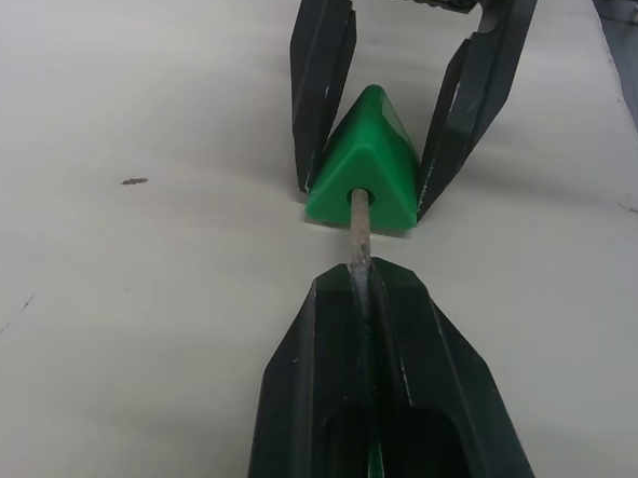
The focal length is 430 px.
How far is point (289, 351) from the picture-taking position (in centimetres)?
6.9

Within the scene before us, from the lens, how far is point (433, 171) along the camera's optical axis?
11.3 cm

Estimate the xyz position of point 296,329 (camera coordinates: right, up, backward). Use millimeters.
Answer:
(-4, -16, -73)

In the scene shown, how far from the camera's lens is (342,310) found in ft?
0.231

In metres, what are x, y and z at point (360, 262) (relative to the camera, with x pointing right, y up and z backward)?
(0.009, -0.005, -0.094)

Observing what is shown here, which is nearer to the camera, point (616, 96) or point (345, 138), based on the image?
point (345, 138)

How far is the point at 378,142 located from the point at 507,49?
40 mm

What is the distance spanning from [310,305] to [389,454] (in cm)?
2.6

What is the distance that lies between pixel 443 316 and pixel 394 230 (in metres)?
0.058

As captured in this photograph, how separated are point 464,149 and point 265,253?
6.1cm

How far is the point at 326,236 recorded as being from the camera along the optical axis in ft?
0.405

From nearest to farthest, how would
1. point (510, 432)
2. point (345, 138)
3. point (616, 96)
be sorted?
point (510, 432)
point (345, 138)
point (616, 96)

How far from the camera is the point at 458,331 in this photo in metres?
0.071

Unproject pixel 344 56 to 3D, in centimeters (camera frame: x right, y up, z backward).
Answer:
(0.7, 5.1, -11.8)

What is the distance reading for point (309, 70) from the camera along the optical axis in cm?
11.1

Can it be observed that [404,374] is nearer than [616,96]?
Yes

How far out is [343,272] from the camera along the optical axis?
8.4cm

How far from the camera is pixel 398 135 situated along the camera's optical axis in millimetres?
125

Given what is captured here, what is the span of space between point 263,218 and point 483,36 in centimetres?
7.7

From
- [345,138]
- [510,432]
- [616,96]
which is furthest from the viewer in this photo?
[616,96]

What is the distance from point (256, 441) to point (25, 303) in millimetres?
91

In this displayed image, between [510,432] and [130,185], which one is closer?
[510,432]

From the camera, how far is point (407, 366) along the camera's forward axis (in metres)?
0.061
